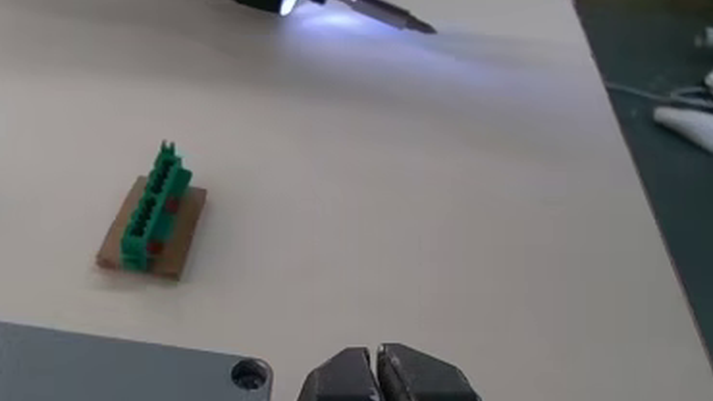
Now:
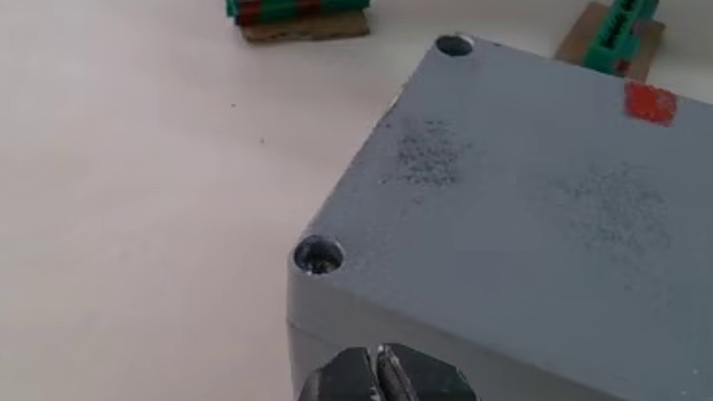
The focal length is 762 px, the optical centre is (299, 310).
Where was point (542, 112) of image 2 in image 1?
[11, 371]
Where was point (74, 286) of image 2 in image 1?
out of view
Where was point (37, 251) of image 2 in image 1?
out of view
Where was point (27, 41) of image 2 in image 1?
out of view
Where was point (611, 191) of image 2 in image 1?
out of view
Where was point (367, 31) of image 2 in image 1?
out of view
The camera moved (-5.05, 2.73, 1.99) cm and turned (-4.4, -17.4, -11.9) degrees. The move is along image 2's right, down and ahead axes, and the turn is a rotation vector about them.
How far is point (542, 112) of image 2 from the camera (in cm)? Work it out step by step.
Same point in image 1: (11, 371)
Lens distortion: small
Corrected for the turn = (11, 371) rotated by (4.4, 17.4, 11.9) degrees = (254, 277)
Disparity in x = 254 − 542 = -288 px
Pixels from centre = 254 − 299 = -45 px
Depth = (focal length × move right − pixels from centre × move ahead) / disparity = (762 × (-5.05) − (-45) × 1.99) / (-288) = (-3848.1 − (-89.55)) / (-288) = -3758.55 / (-288) = 13.1 cm
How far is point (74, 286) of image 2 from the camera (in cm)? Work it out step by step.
Same point in image 1: out of view, so can't triangulate
Estimated depth ≈ 16.7 cm
